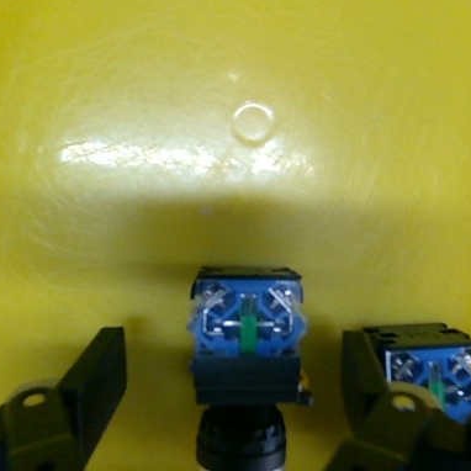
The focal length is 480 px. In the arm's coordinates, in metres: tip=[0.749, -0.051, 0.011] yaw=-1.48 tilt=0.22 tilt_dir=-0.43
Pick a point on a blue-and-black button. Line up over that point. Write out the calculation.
Blue-and-black button: pixel (247, 354)
Going straight down, the gripper lands at: (236, 350)
Error right in the image ≈ 0.002 m
Error up in the image ≈ 0.004 m
Image right, in the arm's axes = (cos(yaw), sin(yaw)) = (cos(-1.48), sin(-1.48)) = (0.091, -0.996)
Image up, in the arm's axes = (-sin(yaw), cos(yaw)) = (0.996, 0.091)
Move = error right × image right + error up × image up = 0.002 × (0.091, -0.996) + 0.004 × (0.996, 0.091) = (0.004, -0.002) m
Target = tip + move = (0.749, -0.051) + (0.004, -0.002) = (0.753, -0.053) m
Length of the move = √(0.004² + (-0.002)²) = 0.004 m
Lined up before the move (within 0.02 m)? 0.004 < 0.02, so yes
